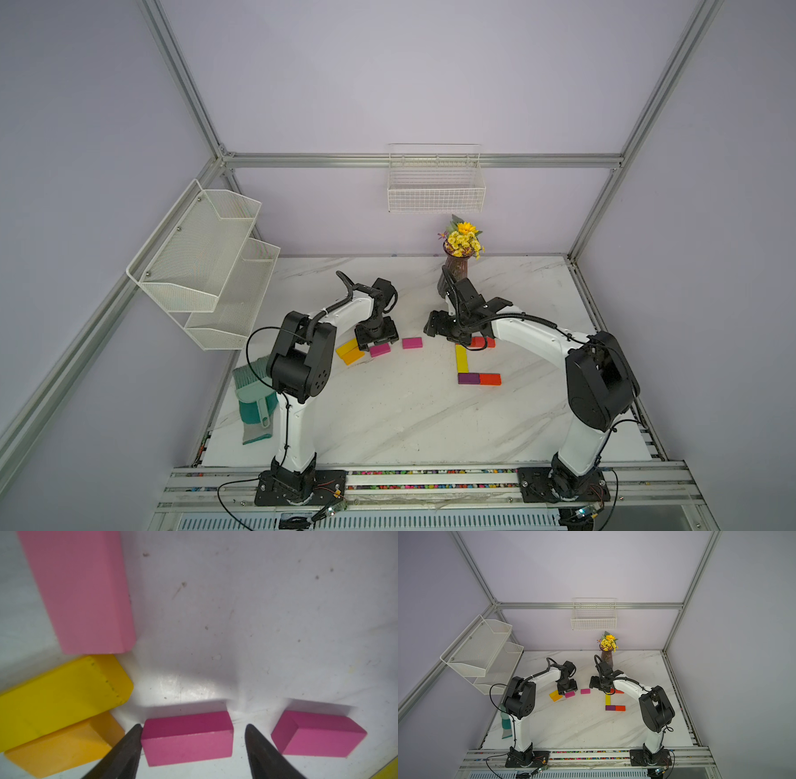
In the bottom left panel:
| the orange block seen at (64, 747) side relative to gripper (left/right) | left |
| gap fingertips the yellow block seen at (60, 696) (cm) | 8 |
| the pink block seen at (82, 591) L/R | left |
